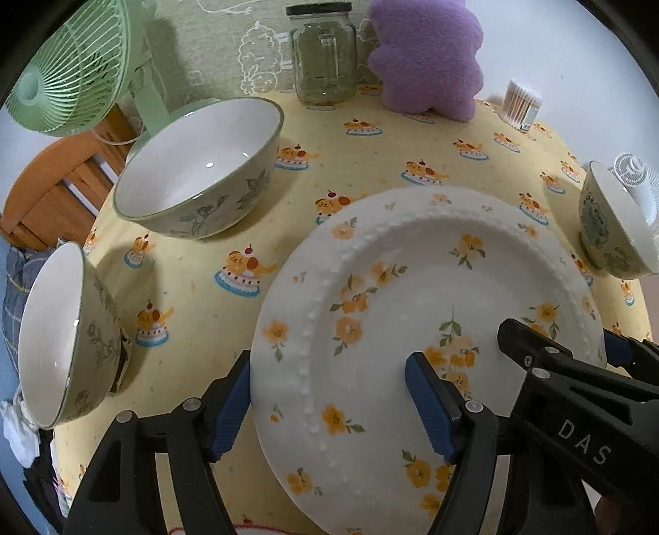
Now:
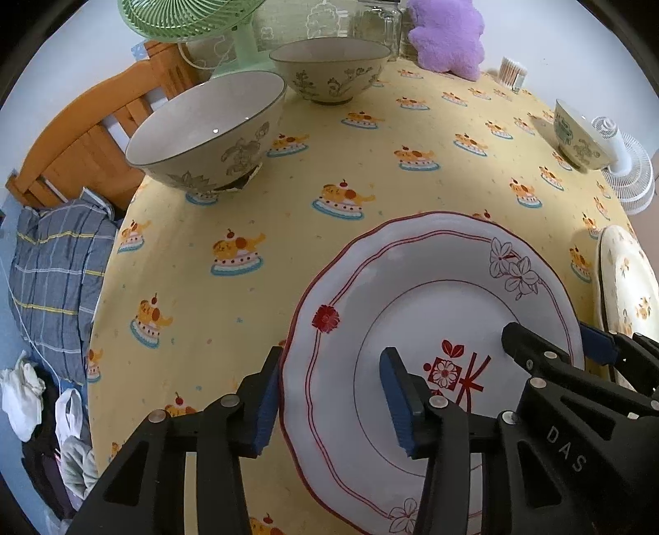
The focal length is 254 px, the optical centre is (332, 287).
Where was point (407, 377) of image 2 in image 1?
on the gripper
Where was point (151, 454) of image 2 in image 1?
on the gripper
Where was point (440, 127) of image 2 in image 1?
hidden
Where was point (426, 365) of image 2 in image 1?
out of view
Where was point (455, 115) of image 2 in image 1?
hidden
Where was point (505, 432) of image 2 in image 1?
on the gripper
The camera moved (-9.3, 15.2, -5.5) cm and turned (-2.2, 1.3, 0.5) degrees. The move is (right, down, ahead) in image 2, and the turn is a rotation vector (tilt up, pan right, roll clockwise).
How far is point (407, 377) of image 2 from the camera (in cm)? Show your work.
Same point in image 1: it moves with the camera, so can't triangulate
Estimated depth ≈ 9.2 cm
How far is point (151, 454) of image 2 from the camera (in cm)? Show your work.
Same point in image 1: it moves with the camera, so can't triangulate
Estimated depth ≈ 4.6 cm
